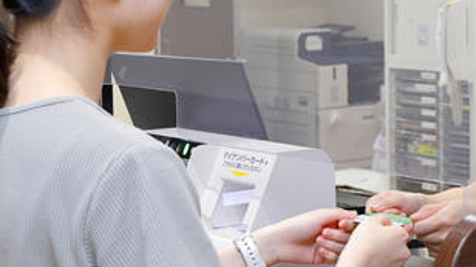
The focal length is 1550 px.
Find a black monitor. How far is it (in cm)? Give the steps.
Pixel: (187, 93)
Opposite edges: (107, 74), (260, 113)
Size in the image = √((260 - 107)² + (113 - 74)²) = 158 px
Actual size ≈ 25.5 cm
Depth = focal length × actual size / size in the image = 1550 × 25.5 / 158 = 250.2 cm
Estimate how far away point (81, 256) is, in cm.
160.2
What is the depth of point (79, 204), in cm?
159.5
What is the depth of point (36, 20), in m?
1.675
